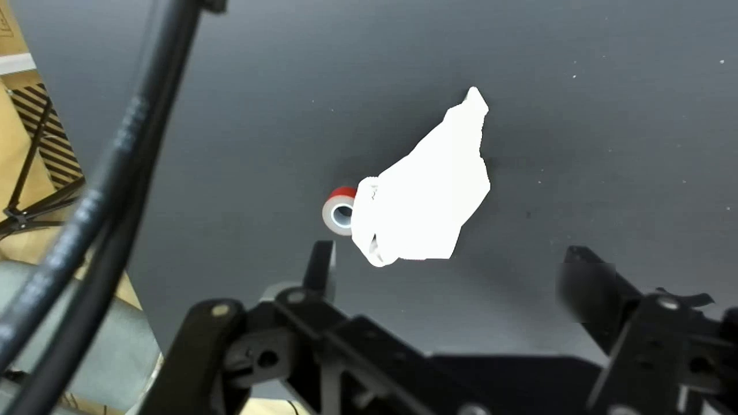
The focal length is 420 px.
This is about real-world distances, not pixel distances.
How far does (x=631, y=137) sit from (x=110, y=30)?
548mm

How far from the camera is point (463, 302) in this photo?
545 millimetres

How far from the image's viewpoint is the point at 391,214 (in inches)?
17.59

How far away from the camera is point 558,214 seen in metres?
0.468

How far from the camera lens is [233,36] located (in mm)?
432

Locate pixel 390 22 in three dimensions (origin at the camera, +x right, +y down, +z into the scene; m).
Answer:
(0.019, -0.179, 0.404)

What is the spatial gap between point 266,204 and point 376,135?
0.165 metres

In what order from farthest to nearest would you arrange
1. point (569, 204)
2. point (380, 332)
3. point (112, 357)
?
point (112, 357)
point (569, 204)
point (380, 332)

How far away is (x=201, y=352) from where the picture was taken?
0.302ft

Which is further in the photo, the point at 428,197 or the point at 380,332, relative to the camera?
the point at 428,197

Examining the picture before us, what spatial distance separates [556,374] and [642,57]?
1.317 ft

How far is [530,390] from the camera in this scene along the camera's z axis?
0.085 metres

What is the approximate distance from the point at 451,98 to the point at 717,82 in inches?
9.35

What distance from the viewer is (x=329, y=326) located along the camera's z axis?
0.097 m

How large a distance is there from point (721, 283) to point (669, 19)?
0.301 metres

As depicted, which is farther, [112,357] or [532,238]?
[112,357]

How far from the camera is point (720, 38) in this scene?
370 mm

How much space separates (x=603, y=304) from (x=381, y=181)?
33.6 centimetres

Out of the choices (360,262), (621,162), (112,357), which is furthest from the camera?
(112,357)

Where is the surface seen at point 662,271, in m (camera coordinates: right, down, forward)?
(0.331, 0.070, 0.480)

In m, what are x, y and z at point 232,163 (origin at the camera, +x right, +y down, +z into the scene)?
(-0.164, -0.055, 0.501)

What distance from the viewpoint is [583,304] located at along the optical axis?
0.475 feet

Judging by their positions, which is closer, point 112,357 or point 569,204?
point 569,204
